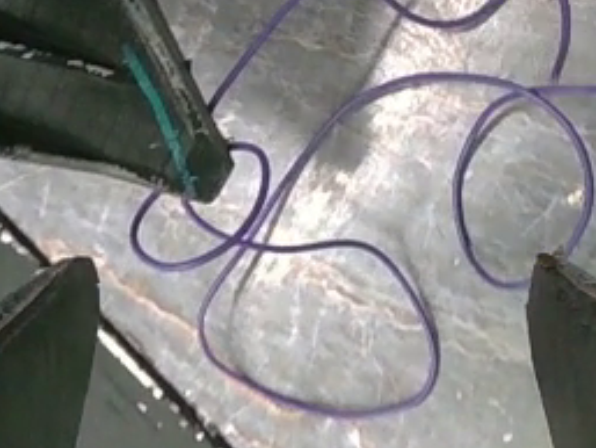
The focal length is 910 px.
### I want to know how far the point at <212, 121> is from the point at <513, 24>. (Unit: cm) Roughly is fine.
roughly 8cm

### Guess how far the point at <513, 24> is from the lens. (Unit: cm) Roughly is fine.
About 23cm.

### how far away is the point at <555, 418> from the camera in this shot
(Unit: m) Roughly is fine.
I'd say 0.14m.

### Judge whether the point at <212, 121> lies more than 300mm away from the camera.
No.

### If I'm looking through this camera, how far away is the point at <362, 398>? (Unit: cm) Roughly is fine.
Its depth is about 26cm.

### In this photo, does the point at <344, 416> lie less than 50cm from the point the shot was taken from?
Yes.

